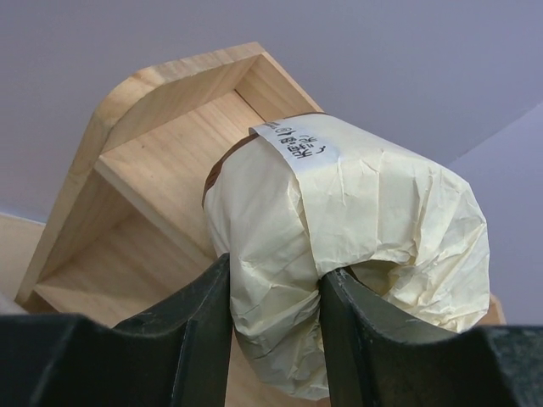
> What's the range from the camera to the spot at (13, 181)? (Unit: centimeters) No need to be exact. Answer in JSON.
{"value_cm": 51}
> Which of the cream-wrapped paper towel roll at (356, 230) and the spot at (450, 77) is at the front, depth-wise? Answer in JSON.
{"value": "cream-wrapped paper towel roll at (356, 230)"}
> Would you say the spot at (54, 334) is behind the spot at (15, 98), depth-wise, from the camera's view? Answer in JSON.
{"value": false}
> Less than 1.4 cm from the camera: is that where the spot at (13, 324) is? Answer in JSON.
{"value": false}
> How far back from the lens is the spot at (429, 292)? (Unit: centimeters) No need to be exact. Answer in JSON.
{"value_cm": 13}
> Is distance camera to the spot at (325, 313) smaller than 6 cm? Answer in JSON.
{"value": false}
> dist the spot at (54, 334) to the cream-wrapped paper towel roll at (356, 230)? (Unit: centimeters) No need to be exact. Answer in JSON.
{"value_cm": 10}
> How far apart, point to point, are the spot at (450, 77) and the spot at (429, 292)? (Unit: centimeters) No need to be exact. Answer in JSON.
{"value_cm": 44}
